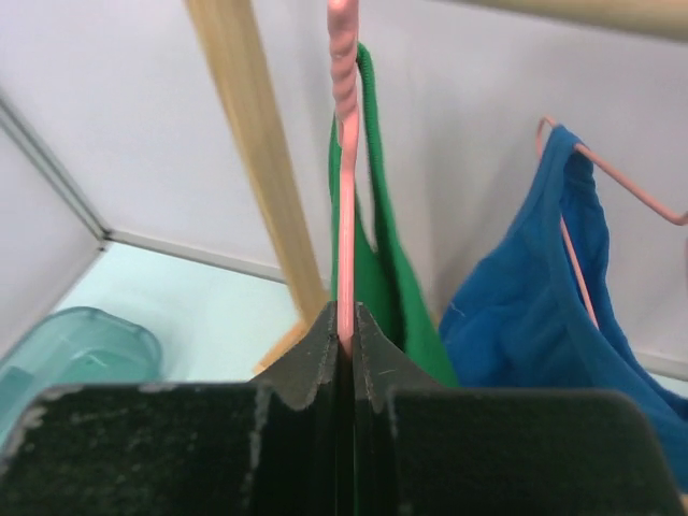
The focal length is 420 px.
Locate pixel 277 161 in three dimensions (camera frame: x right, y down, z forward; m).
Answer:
(-0.069, -0.096, 0.410)

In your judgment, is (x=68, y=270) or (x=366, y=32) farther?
(x=68, y=270)

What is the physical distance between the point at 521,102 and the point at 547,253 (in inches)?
6.70

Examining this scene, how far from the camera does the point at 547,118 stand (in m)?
0.409

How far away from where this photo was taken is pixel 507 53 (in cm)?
37.8

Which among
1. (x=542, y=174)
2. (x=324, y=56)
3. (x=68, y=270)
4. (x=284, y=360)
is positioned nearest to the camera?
(x=284, y=360)

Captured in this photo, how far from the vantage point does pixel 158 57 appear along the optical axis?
1.700 ft

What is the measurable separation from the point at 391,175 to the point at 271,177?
180 millimetres

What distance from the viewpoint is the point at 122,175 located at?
2.457 feet

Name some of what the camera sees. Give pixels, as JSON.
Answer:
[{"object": "blue garment", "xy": [548, 302]}]

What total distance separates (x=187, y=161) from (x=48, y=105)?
248 millimetres

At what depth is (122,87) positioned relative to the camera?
1.903 feet

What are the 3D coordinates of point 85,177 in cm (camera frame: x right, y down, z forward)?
(-50.4, -15.8, 79.6)

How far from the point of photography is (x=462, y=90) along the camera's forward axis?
0.420 meters

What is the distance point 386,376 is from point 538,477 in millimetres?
53

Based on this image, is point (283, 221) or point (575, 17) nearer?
point (575, 17)

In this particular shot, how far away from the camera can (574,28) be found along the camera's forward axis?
34.5 centimetres

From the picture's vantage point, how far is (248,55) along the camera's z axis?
12.85 inches
